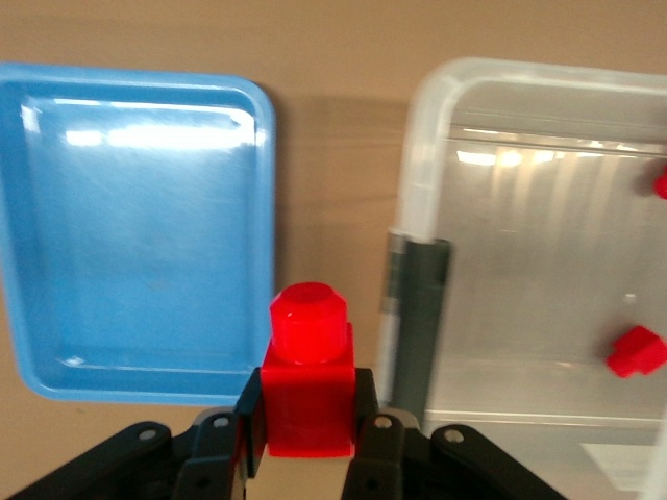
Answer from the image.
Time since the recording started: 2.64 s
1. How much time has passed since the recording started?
2.64 seconds have passed since the recording started.
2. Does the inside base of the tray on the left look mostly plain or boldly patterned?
It looks mostly plain, with shiny reflections of light on it.
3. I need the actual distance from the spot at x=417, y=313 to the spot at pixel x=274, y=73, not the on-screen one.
The distance is about 0.260 m.
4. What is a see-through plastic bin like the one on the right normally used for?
It is normally used for storing and carrying things.
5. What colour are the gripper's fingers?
Black
